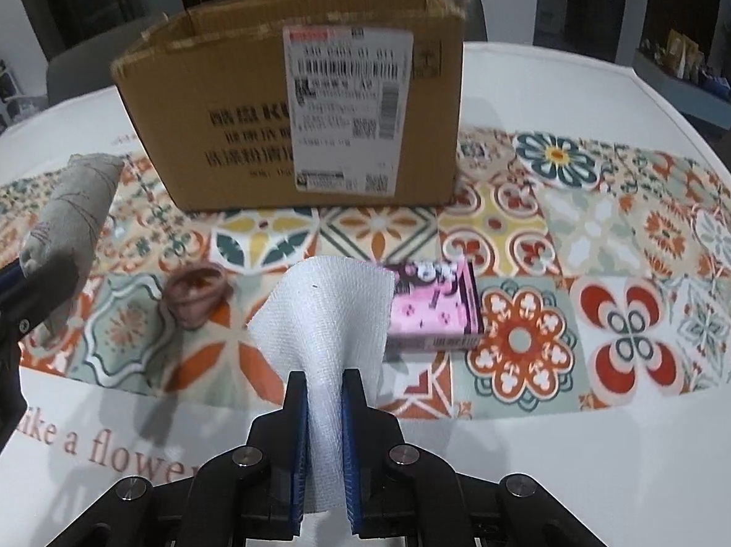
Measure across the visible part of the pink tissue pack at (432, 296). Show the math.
Actual span ≈ 5.2 cm
Edges: (430, 261), (437, 350)
Apparent span = √((437 − 430)² + (350 − 261)²) = 89 px
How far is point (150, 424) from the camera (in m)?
0.209
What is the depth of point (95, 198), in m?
0.149
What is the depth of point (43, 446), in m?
0.203
